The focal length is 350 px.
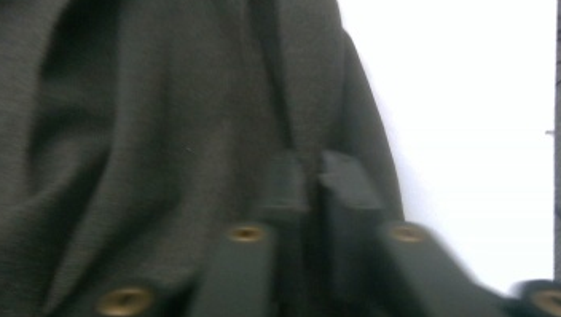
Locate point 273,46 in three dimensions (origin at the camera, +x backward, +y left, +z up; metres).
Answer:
(-0.154, 0.003, 0.050)

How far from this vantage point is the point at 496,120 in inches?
6.45

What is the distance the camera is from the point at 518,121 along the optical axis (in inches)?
6.40

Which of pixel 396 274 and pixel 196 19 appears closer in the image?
pixel 396 274

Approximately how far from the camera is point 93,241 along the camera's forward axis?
0.12m

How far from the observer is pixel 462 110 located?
6.58 inches

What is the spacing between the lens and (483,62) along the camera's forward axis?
0.575ft

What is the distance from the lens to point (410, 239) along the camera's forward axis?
69 mm

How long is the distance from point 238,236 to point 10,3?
7.45 inches

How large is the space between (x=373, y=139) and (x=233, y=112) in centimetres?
5.8

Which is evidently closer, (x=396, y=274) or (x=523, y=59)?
(x=396, y=274)

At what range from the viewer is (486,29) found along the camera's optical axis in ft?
0.60

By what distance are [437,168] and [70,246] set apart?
6.13 inches

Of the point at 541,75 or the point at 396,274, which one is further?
the point at 541,75

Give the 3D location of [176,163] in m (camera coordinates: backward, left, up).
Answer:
(-0.139, 0.042, -0.002)

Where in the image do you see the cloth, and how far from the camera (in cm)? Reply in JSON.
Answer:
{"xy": [99, 123], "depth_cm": 15.5}

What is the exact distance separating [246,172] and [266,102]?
32 millimetres

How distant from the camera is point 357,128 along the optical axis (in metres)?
0.14
